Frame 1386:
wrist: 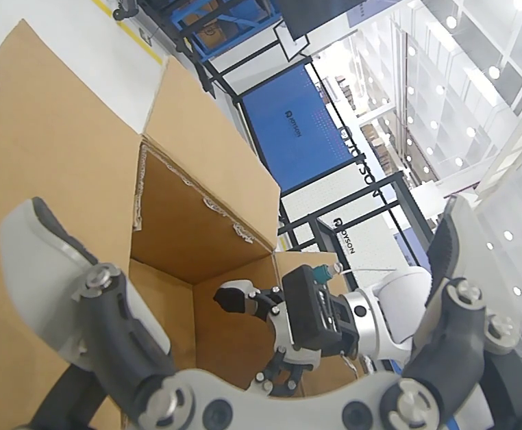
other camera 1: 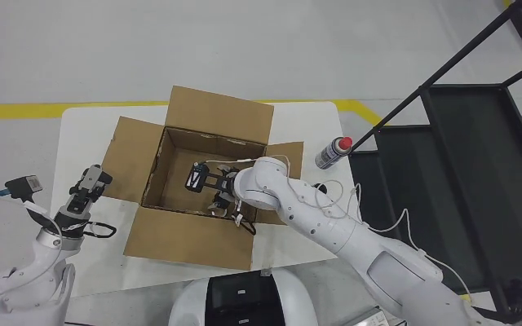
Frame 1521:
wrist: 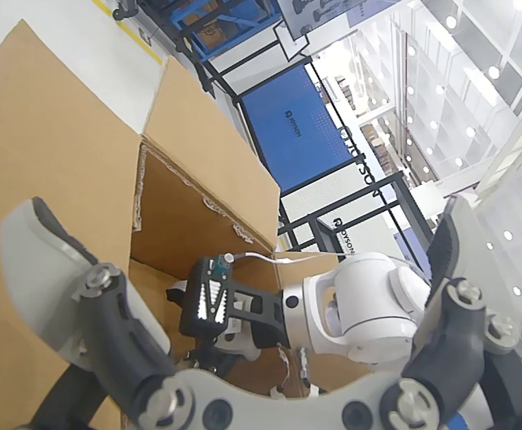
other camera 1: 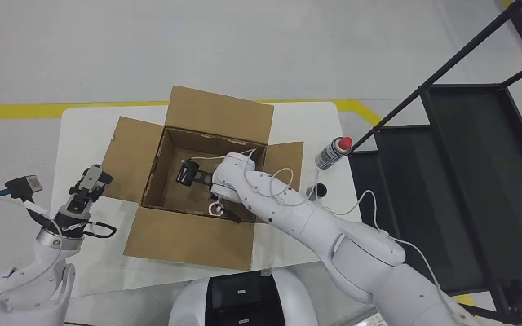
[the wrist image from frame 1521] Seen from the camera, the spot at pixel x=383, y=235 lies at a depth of 305 cm.
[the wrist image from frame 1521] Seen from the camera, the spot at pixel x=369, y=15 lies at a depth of 344 cm.
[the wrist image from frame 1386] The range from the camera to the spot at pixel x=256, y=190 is 51 cm.
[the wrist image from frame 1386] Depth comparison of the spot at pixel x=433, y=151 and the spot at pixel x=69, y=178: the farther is the spot at pixel x=433, y=151.
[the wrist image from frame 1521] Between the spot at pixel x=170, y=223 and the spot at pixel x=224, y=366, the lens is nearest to the spot at pixel x=224, y=366.
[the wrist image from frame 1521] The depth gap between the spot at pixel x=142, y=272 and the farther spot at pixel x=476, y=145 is 583 cm.
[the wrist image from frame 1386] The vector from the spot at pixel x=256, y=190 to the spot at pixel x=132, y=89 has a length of 176 cm.
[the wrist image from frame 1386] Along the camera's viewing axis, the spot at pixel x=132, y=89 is 194 cm out.
